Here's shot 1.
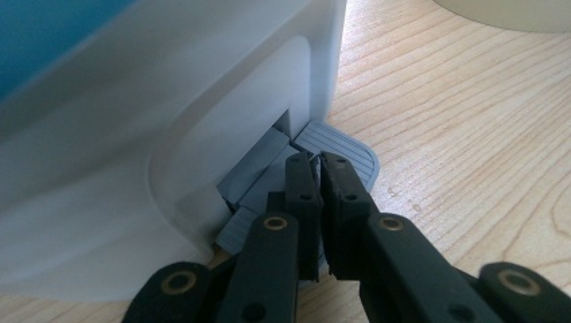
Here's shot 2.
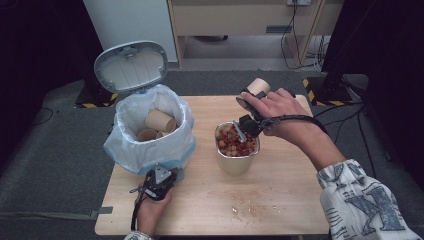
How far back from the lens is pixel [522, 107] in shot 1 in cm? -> 14.6 cm
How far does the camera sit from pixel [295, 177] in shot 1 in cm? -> 8.8 cm
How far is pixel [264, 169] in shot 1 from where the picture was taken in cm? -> 10.5 cm
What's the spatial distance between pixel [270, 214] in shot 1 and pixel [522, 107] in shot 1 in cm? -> 14.9 cm
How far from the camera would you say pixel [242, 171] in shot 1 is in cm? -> 10.2 cm
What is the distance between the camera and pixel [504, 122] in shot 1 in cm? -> 14.2 cm
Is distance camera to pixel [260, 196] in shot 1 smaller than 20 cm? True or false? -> true
